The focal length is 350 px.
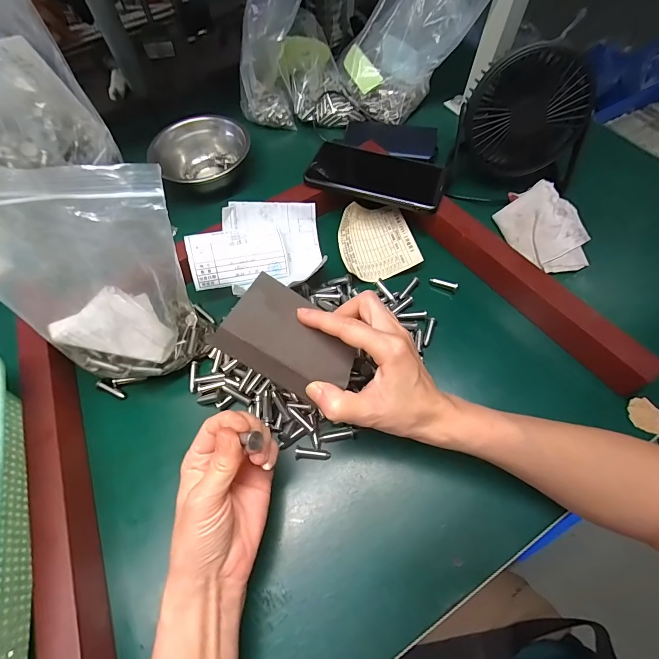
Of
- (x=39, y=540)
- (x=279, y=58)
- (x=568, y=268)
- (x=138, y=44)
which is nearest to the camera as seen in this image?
(x=39, y=540)

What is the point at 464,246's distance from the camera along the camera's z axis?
38.7 centimetres

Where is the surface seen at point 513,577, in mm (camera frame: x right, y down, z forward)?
(211, 285, 407)

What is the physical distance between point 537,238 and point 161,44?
2.133ft

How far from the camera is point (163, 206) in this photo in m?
0.220

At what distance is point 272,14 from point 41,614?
60.9 centimetres

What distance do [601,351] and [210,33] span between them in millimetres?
765

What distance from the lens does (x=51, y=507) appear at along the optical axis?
10.55 inches

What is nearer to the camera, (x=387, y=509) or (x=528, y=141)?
(x=387, y=509)

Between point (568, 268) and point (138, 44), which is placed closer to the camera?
point (568, 268)

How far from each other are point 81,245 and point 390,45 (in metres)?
0.512

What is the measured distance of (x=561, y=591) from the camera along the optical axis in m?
0.503

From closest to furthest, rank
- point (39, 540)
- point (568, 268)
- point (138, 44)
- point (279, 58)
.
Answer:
point (39, 540), point (568, 268), point (279, 58), point (138, 44)

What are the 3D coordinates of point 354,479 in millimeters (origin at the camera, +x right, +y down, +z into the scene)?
(22, 129, 303)

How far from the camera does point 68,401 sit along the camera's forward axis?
32.9cm

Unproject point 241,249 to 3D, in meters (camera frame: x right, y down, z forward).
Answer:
(-0.094, -0.085, 0.377)

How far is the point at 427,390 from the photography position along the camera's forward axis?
0.258 meters

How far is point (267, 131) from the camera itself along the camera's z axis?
54.8 centimetres

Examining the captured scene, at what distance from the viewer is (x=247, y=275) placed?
0.381 metres

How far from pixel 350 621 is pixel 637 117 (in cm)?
159.2

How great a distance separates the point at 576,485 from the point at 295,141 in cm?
54.2

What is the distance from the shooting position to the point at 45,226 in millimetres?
222

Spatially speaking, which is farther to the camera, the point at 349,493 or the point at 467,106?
the point at 467,106
